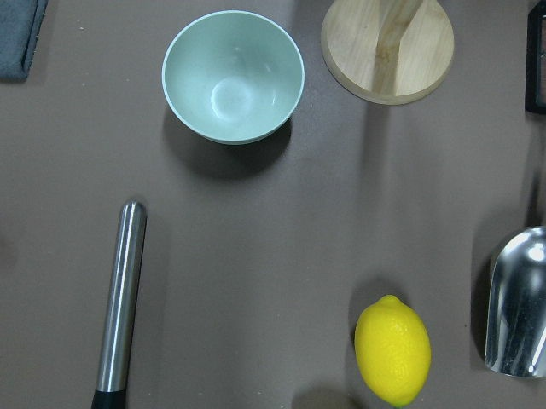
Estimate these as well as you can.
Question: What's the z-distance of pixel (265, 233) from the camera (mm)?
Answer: Its depth is about 401 millimeters.

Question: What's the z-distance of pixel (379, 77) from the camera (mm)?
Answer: Its depth is about 428 millimeters.

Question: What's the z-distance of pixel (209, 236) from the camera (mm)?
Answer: Its depth is about 398 millimeters.

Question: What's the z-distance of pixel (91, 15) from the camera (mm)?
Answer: Its depth is about 439 millimeters.

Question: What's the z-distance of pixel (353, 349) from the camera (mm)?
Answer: Its depth is about 383 millimeters.

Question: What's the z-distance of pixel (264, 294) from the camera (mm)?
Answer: Its depth is about 389 millimeters.

